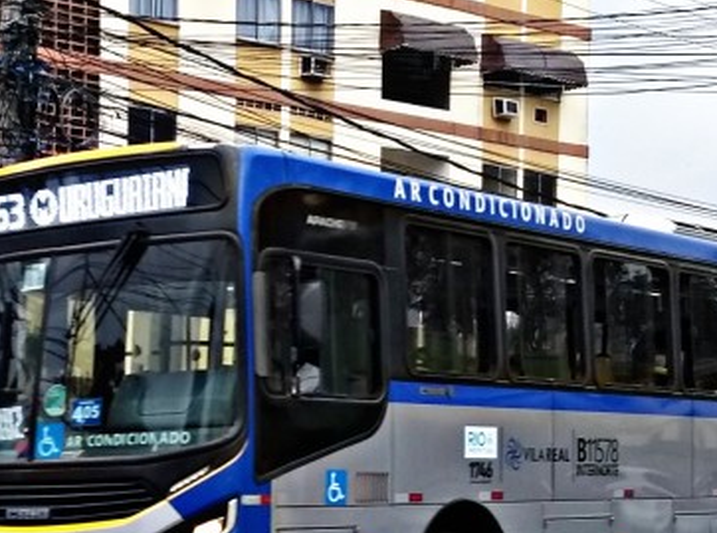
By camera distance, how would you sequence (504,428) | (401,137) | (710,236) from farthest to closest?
(401,137), (710,236), (504,428)

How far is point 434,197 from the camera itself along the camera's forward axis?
13.0 m

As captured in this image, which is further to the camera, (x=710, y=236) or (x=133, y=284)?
(x=710, y=236)

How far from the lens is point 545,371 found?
547 inches

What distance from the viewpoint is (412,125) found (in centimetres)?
4325

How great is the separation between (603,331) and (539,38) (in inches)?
1272

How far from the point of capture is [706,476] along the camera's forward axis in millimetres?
15946

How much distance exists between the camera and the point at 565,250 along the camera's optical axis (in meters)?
14.4

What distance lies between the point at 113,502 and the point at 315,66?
31.6m

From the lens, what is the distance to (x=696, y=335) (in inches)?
627

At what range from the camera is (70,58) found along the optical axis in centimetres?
3648

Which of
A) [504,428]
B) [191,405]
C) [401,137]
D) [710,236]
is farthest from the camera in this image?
[401,137]

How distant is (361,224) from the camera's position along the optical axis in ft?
40.1

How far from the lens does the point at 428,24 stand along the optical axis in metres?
43.2

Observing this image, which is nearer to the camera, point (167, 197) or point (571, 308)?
point (167, 197)

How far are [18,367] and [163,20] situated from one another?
27511 millimetres

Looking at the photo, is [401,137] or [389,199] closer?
[389,199]

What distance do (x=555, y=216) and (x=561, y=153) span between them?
32.6m

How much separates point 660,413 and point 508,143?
30413mm

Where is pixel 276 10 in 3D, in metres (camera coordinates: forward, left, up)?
(41.12, 1.82, 5.68)

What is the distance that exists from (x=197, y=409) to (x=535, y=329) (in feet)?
12.2

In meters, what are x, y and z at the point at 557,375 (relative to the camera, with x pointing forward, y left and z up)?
(14.03, -1.52, -0.83)

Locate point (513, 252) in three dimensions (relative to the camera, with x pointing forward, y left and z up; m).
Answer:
(13.73, -1.16, 0.10)
